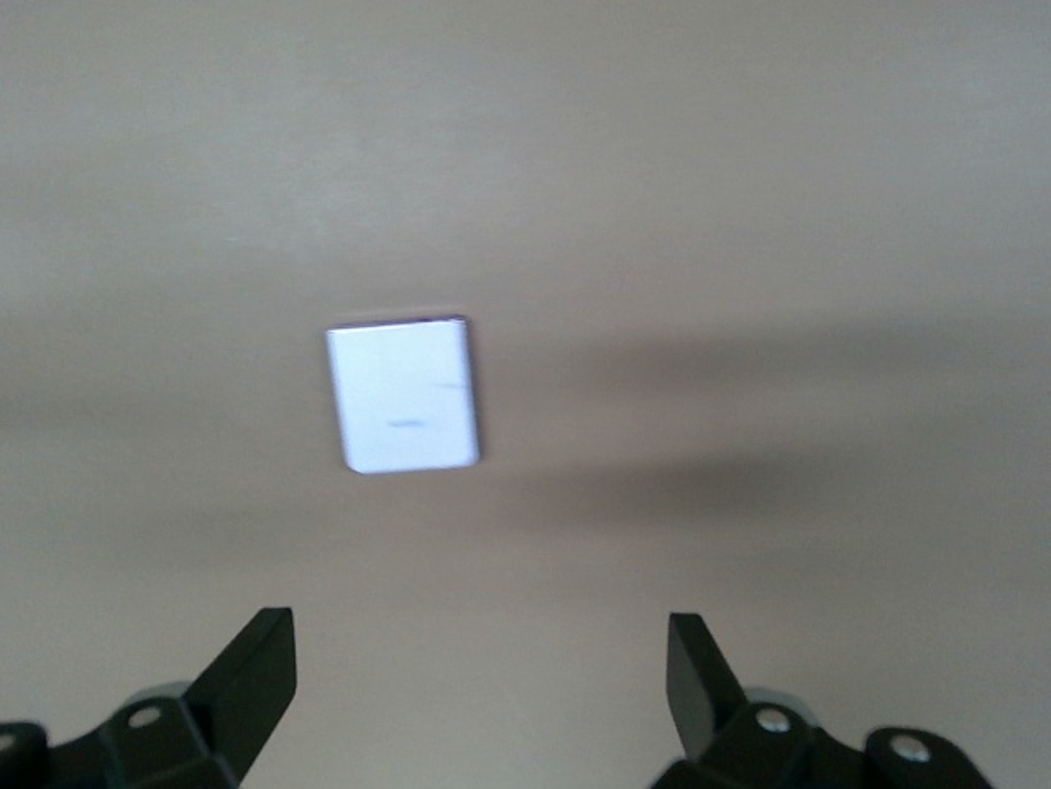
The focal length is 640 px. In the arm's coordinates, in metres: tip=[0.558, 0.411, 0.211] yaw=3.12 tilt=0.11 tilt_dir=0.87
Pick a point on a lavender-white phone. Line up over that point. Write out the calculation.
Lavender-white phone: pixel (406, 395)
Spot straight below the gripper: (533, 425)
Gap right in the image: about -0.071 m
Gap up in the image: about 0.020 m
Image right, in the arm's axes = (cos(yaw), sin(yaw)) = (cos(3.12), sin(3.12)) = (-1.000, 0.022)
Image up, in the arm's axes = (-sin(yaw), cos(yaw)) = (-0.022, -1.000)
Move = gap right * image right + gap up * image up = -0.071 * (-1.000, 0.022) + 0.020 * (-0.022, -1.000) = (0.071, -0.022) m
New position = tip + move = (0.558, 0.411) + (0.071, -0.022) = (0.629, 0.389) m
Length of the move = sqrt(0.071^2 + (-0.022)^2) = 0.074 m
Lined up before the move (within 0.02 m)? 0.074 >= 0.02, so no
